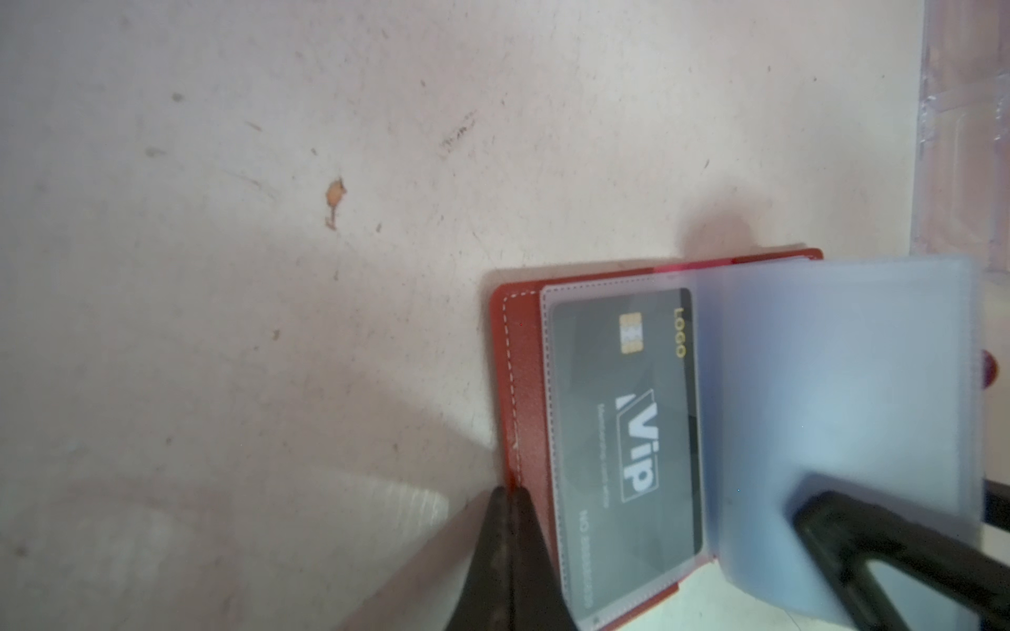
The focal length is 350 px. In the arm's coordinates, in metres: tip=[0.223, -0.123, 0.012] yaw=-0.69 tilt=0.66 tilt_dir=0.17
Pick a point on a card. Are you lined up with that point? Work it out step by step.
Card: at (622, 393)
Going straight down, the gripper lands at: (502, 504)
Error right in the picture ≈ 0.036 m
Error up in the picture ≈ 0.027 m
Picture right, in the arm's axes = (cos(yaw), sin(yaw)) = (cos(-0.69), sin(-0.69)) = (0.771, -0.637)
Picture up, in the arm's axes = (-sin(yaw), cos(yaw)) = (0.637, 0.771)
Move = error right × picture right + error up × picture up = 0.036 × (0.771, -0.637) + 0.027 × (0.637, 0.771) = (0.045, -0.002) m
New position = tip + move = (0.223, -0.123) + (0.045, -0.002) = (0.268, -0.125) m
Length of the move = √(0.045² + (-0.002)²) = 0.045 m
Lined up (within 0.02 m)? 0.045 ≥ 0.02, so no
